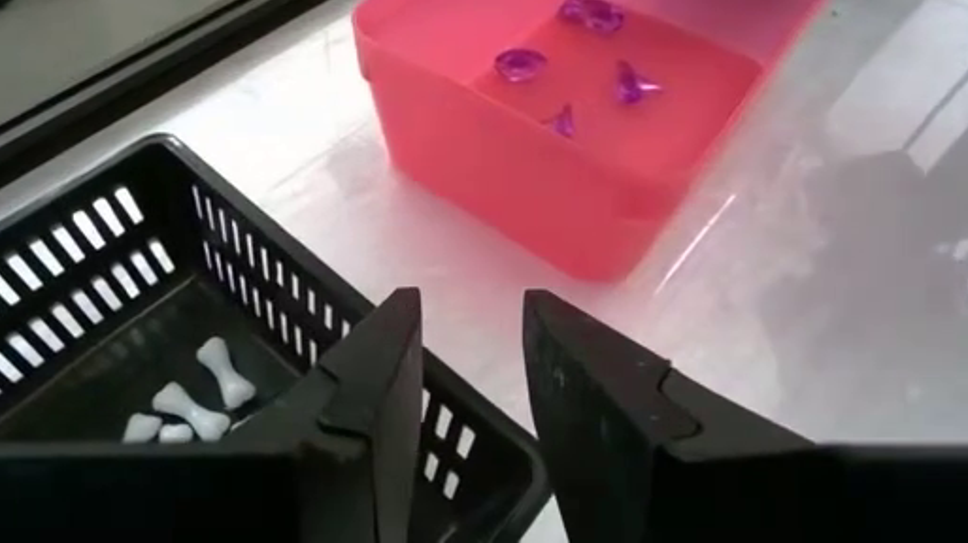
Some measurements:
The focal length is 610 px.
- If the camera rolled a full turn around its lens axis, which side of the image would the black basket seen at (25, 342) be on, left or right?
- left
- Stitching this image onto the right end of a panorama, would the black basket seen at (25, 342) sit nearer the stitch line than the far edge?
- yes
